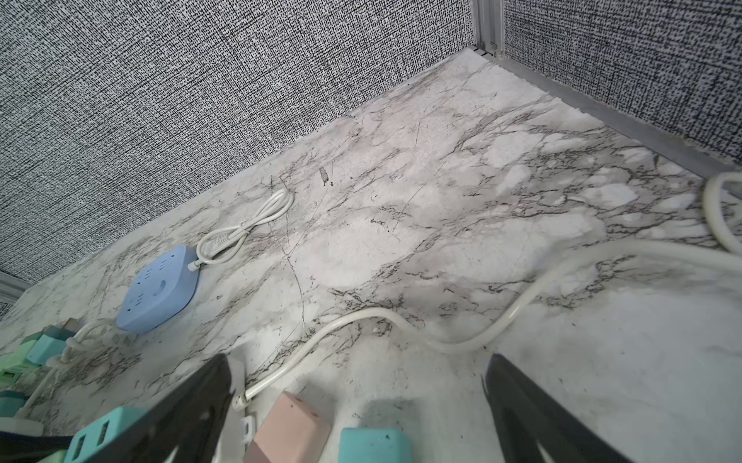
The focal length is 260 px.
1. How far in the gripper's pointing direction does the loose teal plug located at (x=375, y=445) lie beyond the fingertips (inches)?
I'd say 0.8in.
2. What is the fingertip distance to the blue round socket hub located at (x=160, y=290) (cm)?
35.6cm in a straight line.
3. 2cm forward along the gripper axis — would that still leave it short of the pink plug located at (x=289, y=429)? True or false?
true
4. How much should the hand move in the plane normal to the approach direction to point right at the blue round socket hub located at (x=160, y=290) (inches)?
Shift 10.3in left and 5.3in down.
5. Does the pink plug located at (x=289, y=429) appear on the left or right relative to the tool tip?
Left, judging by the image.
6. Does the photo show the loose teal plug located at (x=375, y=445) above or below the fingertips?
In the photo, the loose teal plug located at (x=375, y=445) is below the fingertips.
